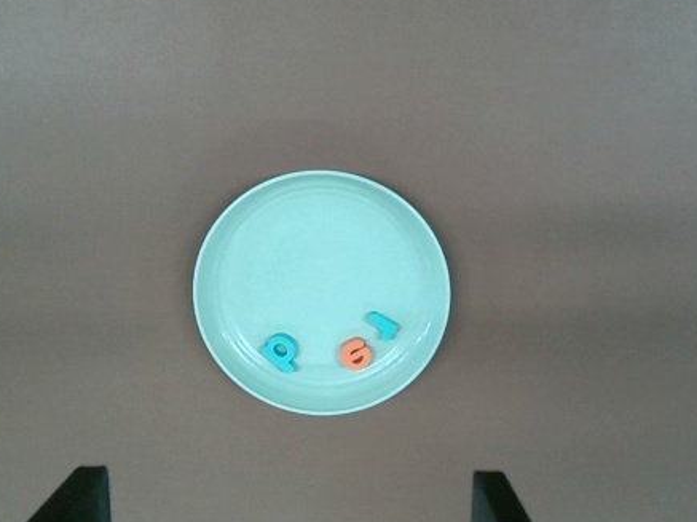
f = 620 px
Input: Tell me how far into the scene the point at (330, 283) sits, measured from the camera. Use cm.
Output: approximately 49.3 centimeters
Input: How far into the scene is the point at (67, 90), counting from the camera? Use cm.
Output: approximately 46.0 centimeters
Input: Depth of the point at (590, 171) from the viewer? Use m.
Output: approximately 0.471 meters
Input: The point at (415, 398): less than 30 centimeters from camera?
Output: no
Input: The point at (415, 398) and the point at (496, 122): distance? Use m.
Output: approximately 0.233 meters
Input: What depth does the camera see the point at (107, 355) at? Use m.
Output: approximately 0.516 meters
